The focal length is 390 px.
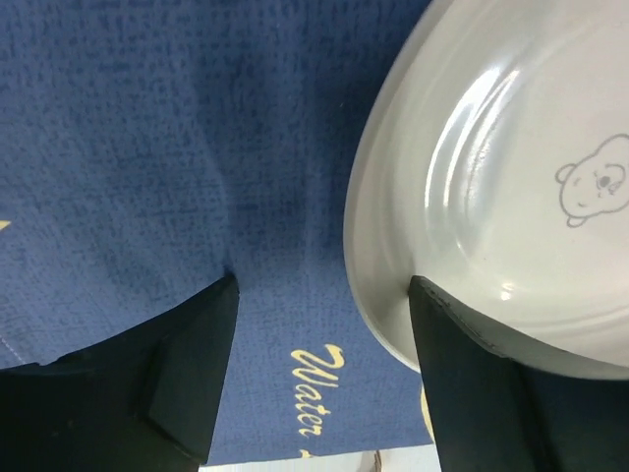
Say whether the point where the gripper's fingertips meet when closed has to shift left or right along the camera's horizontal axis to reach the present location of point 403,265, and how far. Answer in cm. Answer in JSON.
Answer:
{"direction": "right", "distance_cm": 3.0}

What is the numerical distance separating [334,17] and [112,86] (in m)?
0.060

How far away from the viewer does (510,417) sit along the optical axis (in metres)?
0.067

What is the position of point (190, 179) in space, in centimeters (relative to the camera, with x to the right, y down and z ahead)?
(-4.0, -1.8, 11.8)

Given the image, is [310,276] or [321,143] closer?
[321,143]

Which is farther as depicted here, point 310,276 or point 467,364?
point 310,276

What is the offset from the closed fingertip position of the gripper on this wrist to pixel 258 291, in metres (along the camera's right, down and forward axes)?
(-0.025, 0.002, 0.002)

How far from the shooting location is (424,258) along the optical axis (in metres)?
0.141

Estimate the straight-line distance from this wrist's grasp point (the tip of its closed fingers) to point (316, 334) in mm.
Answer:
33

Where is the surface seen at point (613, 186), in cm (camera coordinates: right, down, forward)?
(10.1, -1.7, 13.1)

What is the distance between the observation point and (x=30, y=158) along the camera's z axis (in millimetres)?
110

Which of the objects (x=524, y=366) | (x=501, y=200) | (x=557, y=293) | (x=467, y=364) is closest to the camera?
(x=524, y=366)

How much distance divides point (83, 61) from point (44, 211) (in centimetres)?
5.2

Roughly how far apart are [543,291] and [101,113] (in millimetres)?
173

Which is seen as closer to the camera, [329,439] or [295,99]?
[295,99]

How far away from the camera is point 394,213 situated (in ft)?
0.418

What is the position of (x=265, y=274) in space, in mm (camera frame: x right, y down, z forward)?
(-20, 14, 146)

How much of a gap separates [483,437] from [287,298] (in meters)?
0.091

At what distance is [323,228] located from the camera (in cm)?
13.5

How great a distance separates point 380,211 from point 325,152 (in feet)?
0.087

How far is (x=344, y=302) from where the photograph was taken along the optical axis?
15.9 cm

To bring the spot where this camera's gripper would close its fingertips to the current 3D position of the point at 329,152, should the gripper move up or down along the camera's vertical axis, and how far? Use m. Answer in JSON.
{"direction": "up", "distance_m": 0.045}

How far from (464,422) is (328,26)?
0.101 metres

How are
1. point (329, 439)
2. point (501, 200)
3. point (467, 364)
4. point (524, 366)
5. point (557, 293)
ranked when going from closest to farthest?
point (524, 366), point (467, 364), point (501, 200), point (557, 293), point (329, 439)

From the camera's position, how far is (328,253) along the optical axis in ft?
0.465

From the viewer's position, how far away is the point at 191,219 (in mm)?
128

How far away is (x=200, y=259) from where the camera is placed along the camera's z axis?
13.9cm
